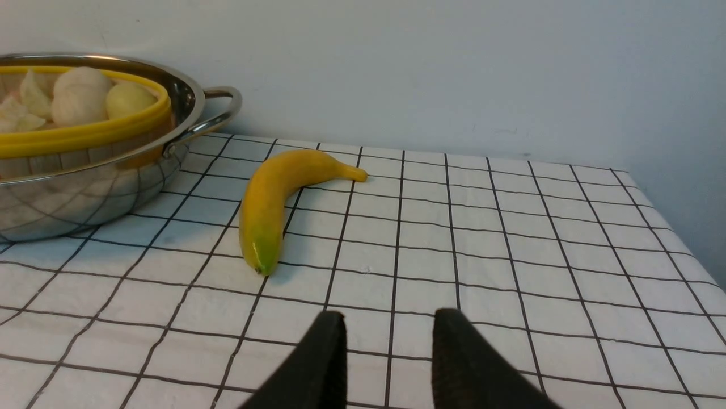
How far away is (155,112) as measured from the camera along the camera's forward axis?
42.9 cm

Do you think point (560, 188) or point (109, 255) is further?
point (560, 188)

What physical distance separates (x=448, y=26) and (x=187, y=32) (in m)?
0.270

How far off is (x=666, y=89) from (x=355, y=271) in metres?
0.398

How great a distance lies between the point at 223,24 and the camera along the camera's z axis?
1.748ft

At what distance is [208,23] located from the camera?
533 millimetres

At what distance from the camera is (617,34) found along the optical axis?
51.9 centimetres

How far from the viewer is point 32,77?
502mm

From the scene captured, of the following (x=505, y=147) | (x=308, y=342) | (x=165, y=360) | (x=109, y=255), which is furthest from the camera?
(x=505, y=147)

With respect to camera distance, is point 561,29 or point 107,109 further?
point 561,29

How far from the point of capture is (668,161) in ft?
1.957

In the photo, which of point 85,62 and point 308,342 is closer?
point 308,342

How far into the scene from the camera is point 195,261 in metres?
0.398

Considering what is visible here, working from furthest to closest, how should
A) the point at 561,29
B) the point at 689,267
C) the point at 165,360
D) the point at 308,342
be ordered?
1. the point at 561,29
2. the point at 689,267
3. the point at 165,360
4. the point at 308,342

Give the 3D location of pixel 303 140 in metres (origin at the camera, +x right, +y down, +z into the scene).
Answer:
(-0.082, -0.086, 0.603)

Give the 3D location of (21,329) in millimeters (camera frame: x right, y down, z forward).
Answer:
(-223, 73, 326)

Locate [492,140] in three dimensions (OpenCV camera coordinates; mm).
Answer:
(136, -84, 592)

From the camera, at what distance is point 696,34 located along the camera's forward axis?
515 millimetres

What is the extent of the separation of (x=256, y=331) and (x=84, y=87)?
0.960ft

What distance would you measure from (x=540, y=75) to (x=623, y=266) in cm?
22.1

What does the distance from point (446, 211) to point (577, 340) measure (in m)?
0.176

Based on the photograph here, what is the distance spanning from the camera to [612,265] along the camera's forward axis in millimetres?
439

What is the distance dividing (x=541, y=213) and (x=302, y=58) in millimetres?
295
